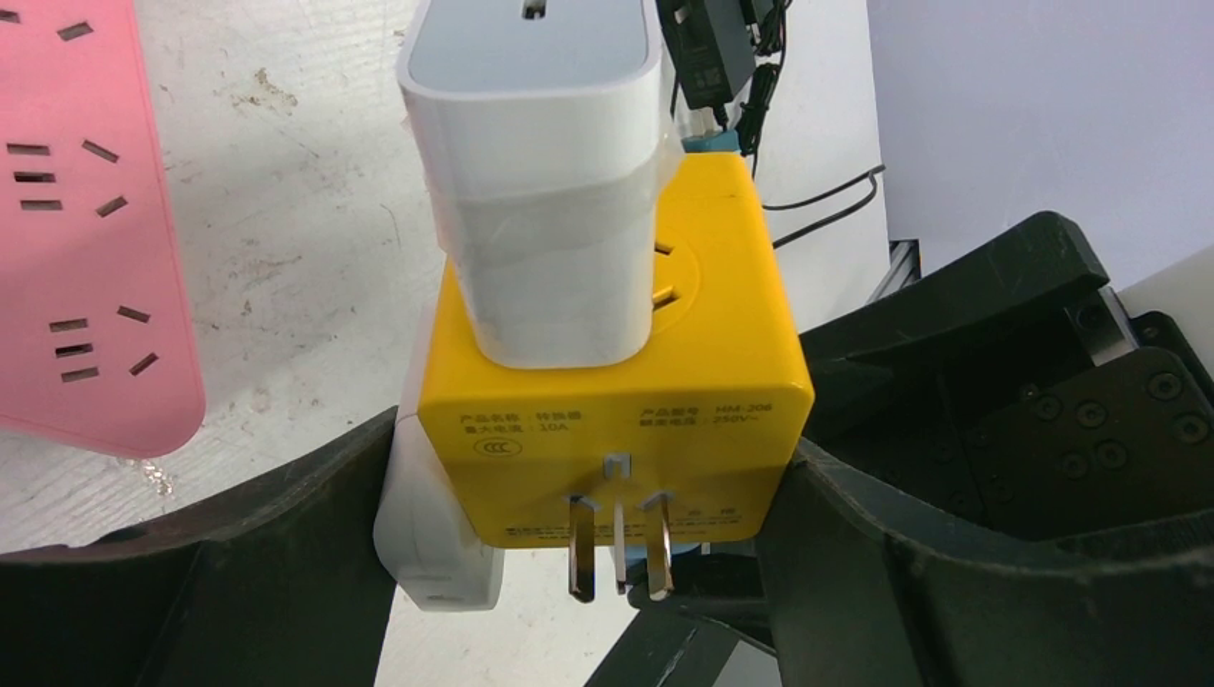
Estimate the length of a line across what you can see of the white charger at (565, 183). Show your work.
Physical size ≈ 3.0 cm
Edges: (428, 183), (662, 183)
Apparent size = 662 - 428 = 234 px
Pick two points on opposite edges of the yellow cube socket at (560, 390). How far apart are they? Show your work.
Physical size ≈ 6.2 cm
Edges: (425, 429), (793, 325)
Apparent size = √((793 - 425)² + (429 - 325)²) = 382 px
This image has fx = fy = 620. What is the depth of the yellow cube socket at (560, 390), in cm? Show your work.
Depth = focal length × physical size / apparent size = 620 × 6.2 / 382 = 10.1 cm
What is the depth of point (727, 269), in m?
0.107
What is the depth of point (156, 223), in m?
0.167
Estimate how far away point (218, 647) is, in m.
0.071
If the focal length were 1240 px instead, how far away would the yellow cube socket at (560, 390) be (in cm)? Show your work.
Depth = focal length × physical size / apparent size = 1240 × 6.2 / 382 = 20.1 cm
